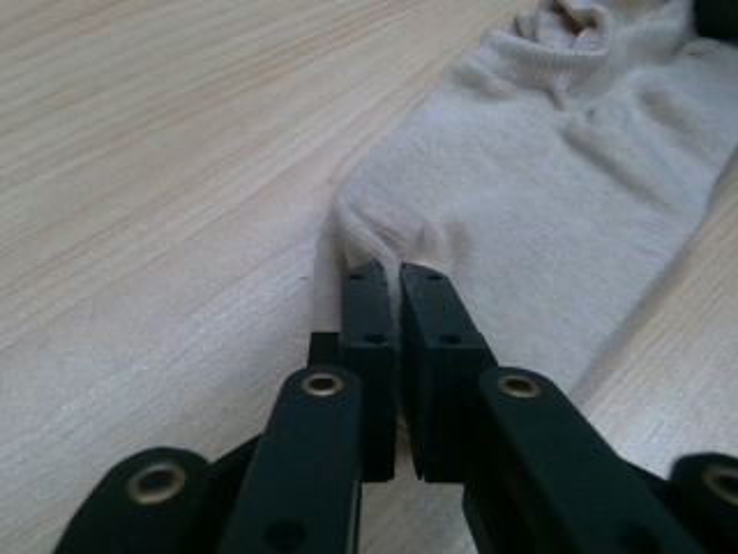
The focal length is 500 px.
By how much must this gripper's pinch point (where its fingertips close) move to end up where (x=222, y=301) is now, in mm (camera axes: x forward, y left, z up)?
(16, 42, 0)

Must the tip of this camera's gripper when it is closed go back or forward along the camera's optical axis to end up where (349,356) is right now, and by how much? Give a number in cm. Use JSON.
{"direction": "back", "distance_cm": 3.6}

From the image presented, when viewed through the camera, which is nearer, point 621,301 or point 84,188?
point 621,301

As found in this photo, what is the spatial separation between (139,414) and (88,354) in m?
0.021

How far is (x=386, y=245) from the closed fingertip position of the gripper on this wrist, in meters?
0.017

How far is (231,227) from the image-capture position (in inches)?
5.48

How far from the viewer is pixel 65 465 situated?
0.106m

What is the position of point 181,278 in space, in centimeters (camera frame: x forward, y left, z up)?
(13.0, 5.0, 0.0)

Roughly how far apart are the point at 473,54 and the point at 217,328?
12.8 centimetres

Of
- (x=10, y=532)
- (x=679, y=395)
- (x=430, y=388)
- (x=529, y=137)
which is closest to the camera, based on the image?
(x=430, y=388)

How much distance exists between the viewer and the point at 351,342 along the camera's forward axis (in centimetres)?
7.8

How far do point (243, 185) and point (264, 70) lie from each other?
0.049 metres

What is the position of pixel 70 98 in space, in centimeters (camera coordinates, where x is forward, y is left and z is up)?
(15.4, 9.6, 5.8)

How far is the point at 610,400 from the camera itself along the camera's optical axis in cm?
12.7

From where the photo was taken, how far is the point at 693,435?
12.6 cm

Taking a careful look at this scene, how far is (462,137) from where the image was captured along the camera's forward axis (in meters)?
0.149

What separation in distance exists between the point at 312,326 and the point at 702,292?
110mm

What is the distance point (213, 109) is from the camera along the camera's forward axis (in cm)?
15.8

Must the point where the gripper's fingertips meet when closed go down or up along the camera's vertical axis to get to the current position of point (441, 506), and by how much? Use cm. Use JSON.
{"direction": "down", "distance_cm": 4.5}

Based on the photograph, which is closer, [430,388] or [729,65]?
[430,388]

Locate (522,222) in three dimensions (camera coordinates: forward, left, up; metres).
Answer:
(0.128, -0.038, 0.014)

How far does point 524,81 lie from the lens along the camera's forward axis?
0.169 m

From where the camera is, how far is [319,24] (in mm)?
182

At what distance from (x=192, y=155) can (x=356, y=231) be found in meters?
0.063

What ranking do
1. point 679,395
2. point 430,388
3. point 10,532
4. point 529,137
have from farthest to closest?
point 529,137 → point 679,395 → point 10,532 → point 430,388
